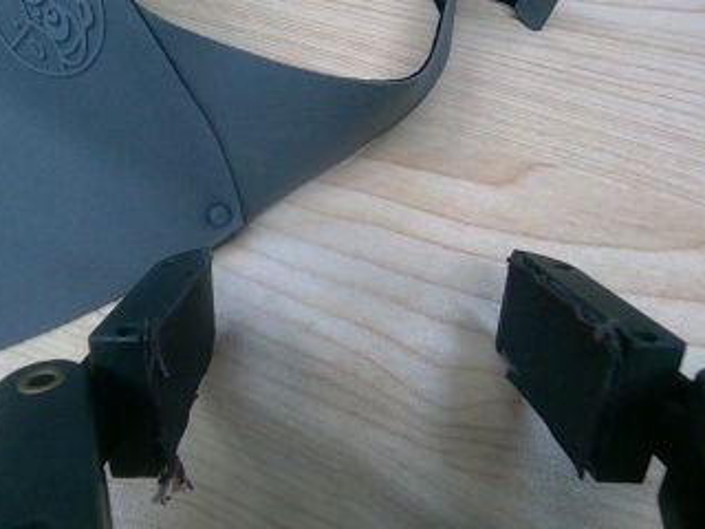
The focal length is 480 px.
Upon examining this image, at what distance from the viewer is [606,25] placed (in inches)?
6.77

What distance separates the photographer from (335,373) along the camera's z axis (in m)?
0.112

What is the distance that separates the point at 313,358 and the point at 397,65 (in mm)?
99

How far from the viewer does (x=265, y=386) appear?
11.0 cm

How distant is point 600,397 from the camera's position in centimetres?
7.2

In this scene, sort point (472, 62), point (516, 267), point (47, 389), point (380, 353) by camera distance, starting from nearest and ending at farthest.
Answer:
point (47, 389) → point (516, 267) → point (380, 353) → point (472, 62)

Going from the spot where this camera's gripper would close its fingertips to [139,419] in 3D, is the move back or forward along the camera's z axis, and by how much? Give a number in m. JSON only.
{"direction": "back", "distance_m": 0.045}

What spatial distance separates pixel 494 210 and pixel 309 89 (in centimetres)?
6.1

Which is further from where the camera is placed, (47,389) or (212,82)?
(212,82)

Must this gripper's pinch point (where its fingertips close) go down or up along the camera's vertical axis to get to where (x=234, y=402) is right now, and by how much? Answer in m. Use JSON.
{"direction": "down", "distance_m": 0.025}

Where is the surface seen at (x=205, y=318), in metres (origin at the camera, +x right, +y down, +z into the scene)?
(-0.028, 0.010, 0.089)

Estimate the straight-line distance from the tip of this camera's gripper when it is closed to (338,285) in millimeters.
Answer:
9

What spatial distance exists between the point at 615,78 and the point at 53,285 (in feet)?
0.585

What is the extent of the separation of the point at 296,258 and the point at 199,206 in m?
0.028

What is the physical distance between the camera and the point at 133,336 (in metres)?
0.065

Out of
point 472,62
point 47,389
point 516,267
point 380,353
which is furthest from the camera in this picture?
point 472,62

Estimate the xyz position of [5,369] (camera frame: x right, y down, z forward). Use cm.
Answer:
(-9.0, 2.7, 11.7)

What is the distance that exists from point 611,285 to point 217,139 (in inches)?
4.02

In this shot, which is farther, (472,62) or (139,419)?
(472,62)

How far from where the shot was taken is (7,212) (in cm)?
10.7

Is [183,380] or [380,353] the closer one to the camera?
[183,380]

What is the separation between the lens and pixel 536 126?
5.86 inches

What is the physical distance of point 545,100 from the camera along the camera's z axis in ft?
0.506

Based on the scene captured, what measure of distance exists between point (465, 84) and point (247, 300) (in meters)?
0.097

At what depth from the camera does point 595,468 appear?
73 mm

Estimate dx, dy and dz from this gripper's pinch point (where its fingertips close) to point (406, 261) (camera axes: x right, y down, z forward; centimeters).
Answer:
(1.5, -0.7, 1.3)

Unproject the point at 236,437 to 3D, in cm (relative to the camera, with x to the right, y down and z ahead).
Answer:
(-2.6, 3.9, 10.5)
